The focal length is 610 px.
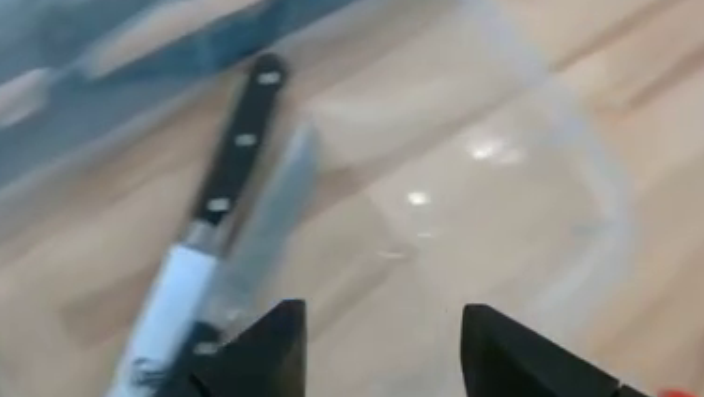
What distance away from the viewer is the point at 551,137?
1.236 feet

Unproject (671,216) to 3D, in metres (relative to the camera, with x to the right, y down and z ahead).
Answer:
(0.200, 0.012, 0.386)

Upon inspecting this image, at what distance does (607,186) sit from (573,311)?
0.081m

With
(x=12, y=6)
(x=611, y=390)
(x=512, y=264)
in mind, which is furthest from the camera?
(x=512, y=264)

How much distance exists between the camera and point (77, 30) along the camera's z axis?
313 millimetres

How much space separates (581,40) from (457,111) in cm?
9.9

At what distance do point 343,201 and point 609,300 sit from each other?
17.3 cm

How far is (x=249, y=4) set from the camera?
0.334 metres

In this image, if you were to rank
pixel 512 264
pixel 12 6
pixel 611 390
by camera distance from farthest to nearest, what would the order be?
pixel 512 264 > pixel 12 6 > pixel 611 390

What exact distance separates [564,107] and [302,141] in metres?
0.166

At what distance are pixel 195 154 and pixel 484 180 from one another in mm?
166

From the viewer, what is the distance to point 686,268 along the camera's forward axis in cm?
38.3

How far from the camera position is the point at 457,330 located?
343 mm

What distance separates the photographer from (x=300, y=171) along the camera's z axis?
0.337 m

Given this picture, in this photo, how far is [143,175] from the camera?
0.317 meters

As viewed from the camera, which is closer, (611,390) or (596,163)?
(611,390)

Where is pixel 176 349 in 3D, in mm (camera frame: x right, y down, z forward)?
(-85, 73, 286)

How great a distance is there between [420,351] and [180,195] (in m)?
0.156

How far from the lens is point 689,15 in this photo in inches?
16.34

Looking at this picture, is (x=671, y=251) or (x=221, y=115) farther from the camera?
(x=671, y=251)

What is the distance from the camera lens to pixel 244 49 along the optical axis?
13.29 inches

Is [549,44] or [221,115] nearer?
[221,115]

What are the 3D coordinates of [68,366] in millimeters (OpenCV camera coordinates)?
(-142, 84, 294)
